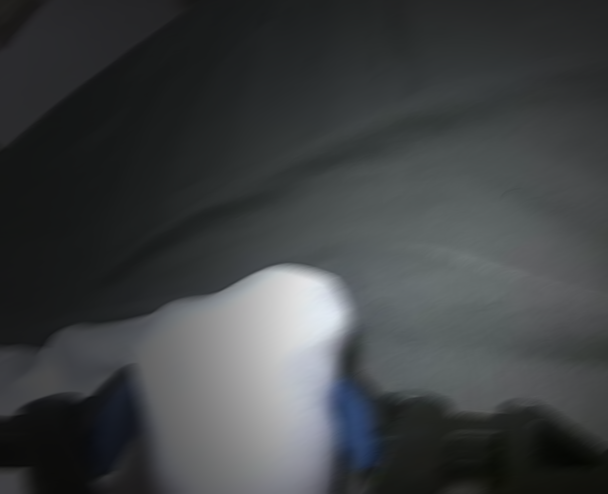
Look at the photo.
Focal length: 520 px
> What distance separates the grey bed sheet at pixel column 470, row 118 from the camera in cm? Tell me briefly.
Its depth is about 18.3 cm.
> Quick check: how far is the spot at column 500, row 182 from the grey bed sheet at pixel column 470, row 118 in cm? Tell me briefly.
Straight line: 3.5 cm.
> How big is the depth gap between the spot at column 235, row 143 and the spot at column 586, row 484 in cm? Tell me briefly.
It's 20.4 cm farther away.
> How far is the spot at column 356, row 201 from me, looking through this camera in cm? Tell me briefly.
Its depth is about 19.3 cm.
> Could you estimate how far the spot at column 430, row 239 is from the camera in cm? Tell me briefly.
About 16.4 cm.
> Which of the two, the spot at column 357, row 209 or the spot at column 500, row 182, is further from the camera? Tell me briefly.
The spot at column 357, row 209 sits farther back.
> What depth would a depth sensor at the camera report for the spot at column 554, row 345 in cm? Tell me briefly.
Maybe 12.1 cm.
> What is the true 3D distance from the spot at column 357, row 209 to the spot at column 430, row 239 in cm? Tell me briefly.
About 3.6 cm apart.
